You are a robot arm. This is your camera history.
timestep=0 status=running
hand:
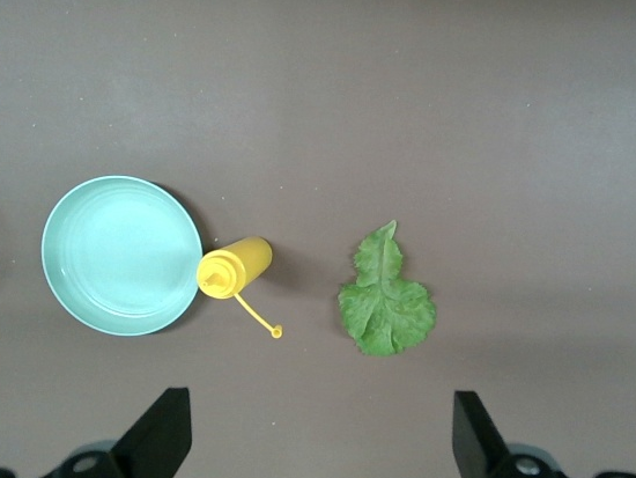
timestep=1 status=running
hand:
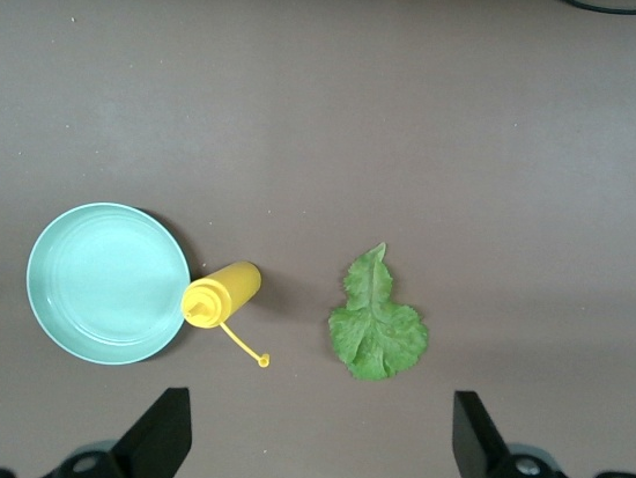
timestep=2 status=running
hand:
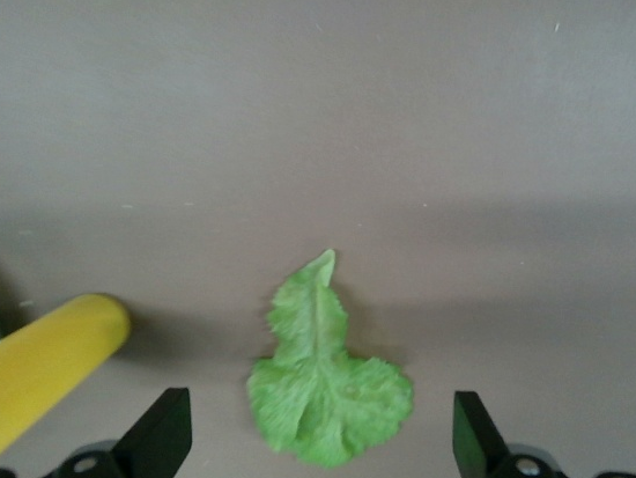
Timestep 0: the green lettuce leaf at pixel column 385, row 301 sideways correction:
0.052 m right.
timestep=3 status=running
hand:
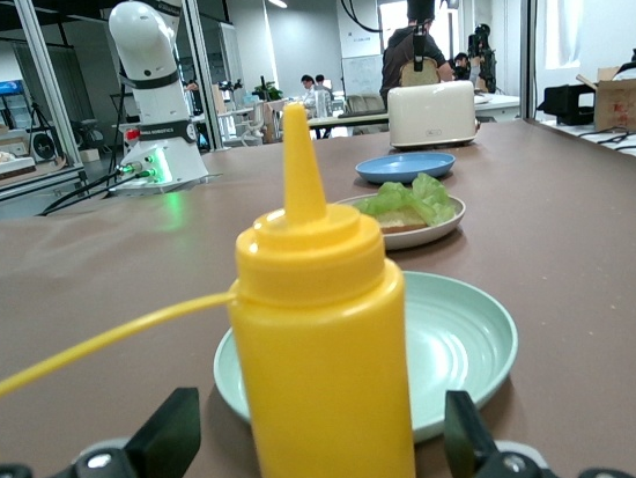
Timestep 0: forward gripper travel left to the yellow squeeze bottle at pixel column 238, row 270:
0.264 m.
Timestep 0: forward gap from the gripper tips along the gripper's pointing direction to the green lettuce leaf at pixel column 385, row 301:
0.391 m.
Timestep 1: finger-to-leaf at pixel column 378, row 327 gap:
0.394 m.
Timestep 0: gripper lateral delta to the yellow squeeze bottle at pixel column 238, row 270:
0.098 m left.
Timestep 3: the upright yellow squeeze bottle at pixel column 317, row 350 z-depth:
0.099 m.
